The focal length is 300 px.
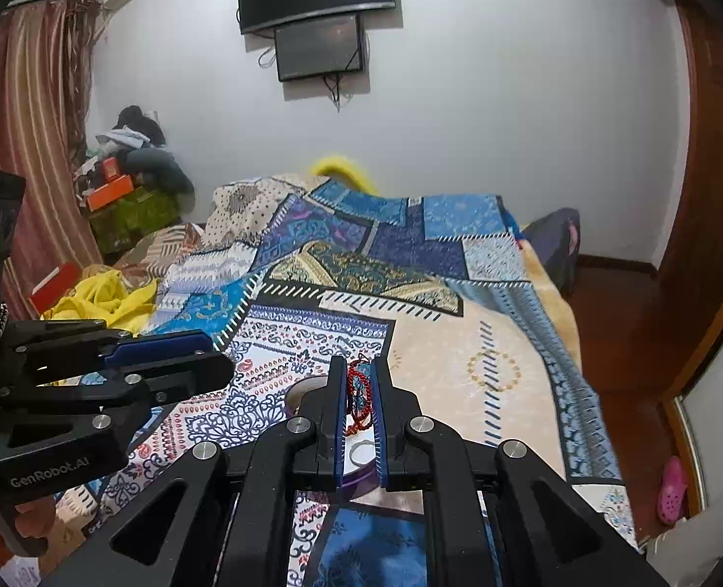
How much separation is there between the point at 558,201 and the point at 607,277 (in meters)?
0.590

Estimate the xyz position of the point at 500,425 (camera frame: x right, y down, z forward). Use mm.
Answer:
(112, 105, 206)

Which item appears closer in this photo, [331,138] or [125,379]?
[125,379]

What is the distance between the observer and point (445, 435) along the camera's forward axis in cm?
7.3

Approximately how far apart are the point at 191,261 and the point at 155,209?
1.168m

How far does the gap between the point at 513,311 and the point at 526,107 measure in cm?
116.7

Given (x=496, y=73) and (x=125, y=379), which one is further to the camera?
(x=496, y=73)

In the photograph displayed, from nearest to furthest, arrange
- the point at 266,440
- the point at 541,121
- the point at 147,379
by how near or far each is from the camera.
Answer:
the point at 266,440 → the point at 147,379 → the point at 541,121

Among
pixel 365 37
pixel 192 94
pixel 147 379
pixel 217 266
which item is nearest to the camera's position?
pixel 147 379

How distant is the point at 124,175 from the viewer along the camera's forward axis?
3.584 ft

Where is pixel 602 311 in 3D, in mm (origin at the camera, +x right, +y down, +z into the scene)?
(1189, 87, 1132)

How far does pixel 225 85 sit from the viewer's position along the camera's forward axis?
3.769ft

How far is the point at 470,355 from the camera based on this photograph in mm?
277

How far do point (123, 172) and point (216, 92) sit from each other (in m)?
0.644

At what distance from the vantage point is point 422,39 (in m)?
0.932

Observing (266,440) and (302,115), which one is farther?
(302,115)

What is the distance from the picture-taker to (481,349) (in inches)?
11.16

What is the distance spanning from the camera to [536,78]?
0.919 m

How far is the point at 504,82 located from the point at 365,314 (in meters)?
1.320

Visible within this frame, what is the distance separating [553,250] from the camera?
3.667ft

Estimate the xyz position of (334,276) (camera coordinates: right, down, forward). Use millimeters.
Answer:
(-32, -20, 360)

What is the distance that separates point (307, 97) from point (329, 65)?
0.206 metres

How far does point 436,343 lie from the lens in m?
0.294
